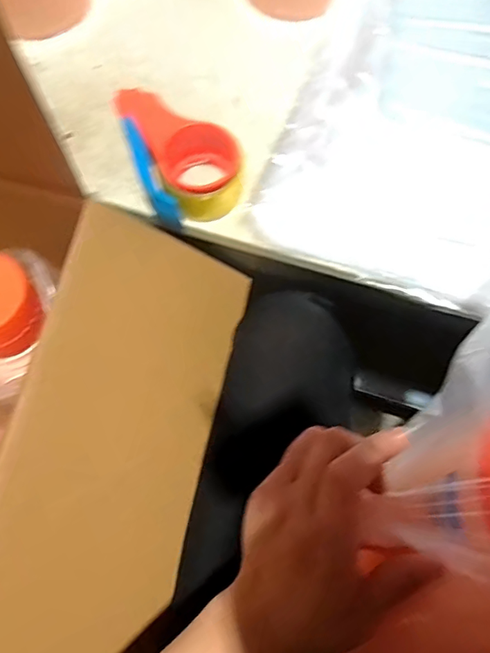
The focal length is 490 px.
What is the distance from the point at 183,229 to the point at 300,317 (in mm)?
160

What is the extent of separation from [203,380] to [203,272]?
0.131 m

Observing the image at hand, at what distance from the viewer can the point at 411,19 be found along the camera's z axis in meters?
0.571

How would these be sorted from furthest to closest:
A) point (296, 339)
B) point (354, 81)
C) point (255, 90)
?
1. point (255, 90)
2. point (354, 81)
3. point (296, 339)

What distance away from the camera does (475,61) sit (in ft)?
1.788

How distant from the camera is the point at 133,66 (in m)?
0.601

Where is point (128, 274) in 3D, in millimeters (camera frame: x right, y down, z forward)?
(-140, -62, 588)

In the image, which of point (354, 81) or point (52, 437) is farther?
point (354, 81)

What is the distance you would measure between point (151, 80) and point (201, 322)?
0.301m

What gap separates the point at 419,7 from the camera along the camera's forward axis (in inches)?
22.55

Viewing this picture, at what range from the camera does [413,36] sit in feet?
1.843

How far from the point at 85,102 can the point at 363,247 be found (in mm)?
368

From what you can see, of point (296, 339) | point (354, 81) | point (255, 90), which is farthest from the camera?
point (255, 90)

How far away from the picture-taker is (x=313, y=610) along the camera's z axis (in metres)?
0.256

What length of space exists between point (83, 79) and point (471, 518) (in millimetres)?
602

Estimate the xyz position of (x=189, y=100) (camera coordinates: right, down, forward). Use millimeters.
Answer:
(-68, -277, 602)

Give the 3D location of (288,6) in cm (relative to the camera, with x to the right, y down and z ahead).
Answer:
(5.5, -40.9, 62.6)

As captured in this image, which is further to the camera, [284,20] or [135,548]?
[284,20]

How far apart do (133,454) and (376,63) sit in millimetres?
503

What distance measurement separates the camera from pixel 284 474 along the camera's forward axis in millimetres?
279

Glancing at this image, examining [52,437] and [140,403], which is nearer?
[52,437]

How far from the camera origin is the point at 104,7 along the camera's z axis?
63.1cm

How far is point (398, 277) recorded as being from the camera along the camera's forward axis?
1.679 ft
